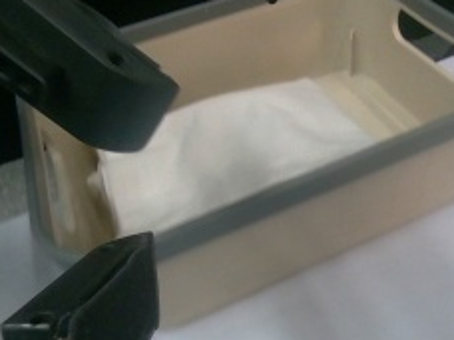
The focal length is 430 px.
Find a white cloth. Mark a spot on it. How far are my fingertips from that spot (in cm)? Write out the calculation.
Where the fingertips would meet: at (326, 257), depth ≈ 11.2 cm
White cloth: at (253, 138), depth ≈ 28.6 cm
Forward = object depth - fingertip depth = 28.6 - 11.2 = 17.4 cm
Right of the fingertips ≈ -3.4 cm
Down from the fingertips ≈ -6.9 cm
Total distance = √(forward² + right² + down²) = √(17.4² + (-3.4)² + (-6.9)²) = 19.0 cm
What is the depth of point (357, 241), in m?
0.269
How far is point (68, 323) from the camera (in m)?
0.062
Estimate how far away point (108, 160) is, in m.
0.294
